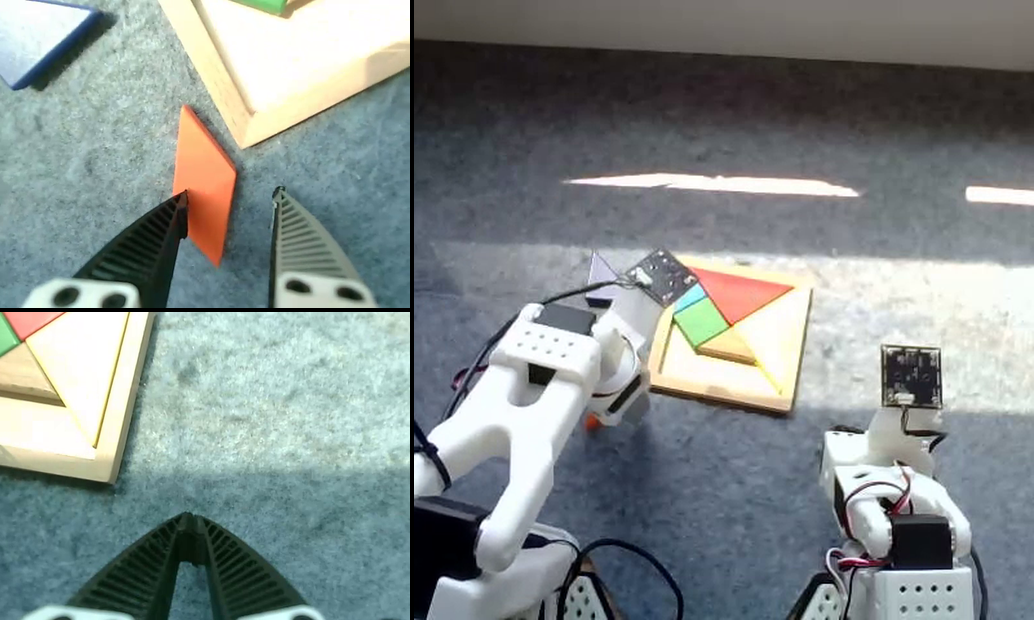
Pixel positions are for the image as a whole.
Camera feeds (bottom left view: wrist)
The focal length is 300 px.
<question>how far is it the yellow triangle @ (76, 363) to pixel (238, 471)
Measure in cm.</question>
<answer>9.4</answer>
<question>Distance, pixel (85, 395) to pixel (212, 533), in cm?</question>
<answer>8.9</answer>
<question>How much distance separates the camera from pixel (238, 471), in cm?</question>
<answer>14.2</answer>
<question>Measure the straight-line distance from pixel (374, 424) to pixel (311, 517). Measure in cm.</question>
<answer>5.3</answer>
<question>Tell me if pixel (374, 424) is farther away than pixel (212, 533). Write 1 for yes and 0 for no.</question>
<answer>1</answer>
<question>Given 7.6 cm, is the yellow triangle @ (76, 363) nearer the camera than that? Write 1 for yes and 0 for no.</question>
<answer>0</answer>
